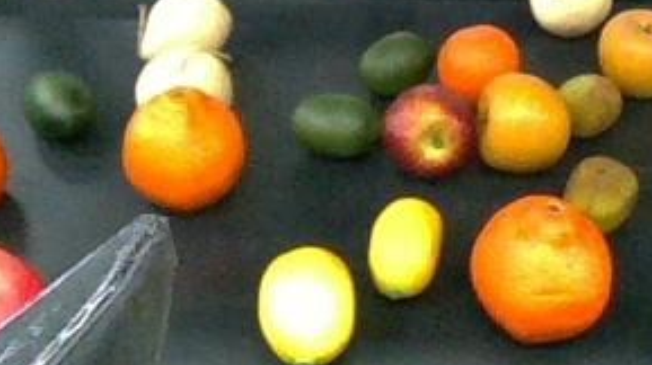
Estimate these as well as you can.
Does the orange at column 540, row 264 measure less than 20 cm from side to side? -> Yes
open gripper how much for the lemon at column 404, row 242, in cm? -> 5.0 cm
How long does the lemon at column 404, row 242 measure from end to end, in cm? -> 7.1 cm
What distance separates the orange at column 540, row 264 from the camera, in cm? -> 58.8 cm
Depth estimate for the lemon at column 404, row 242, please. Answer in cm. -> 64.2 cm
